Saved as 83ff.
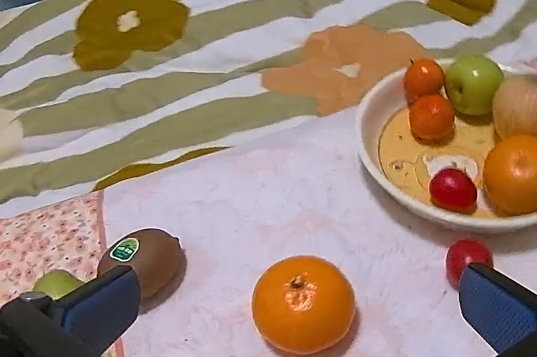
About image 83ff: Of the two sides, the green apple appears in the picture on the right.
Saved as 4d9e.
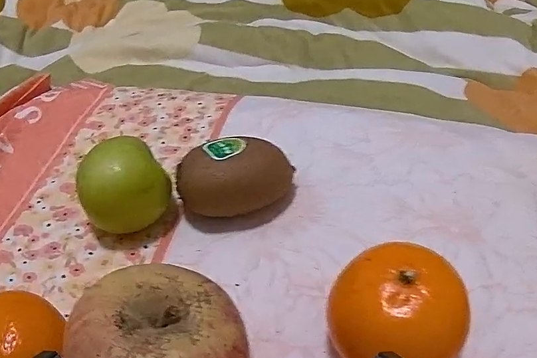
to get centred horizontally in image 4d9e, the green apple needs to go right.
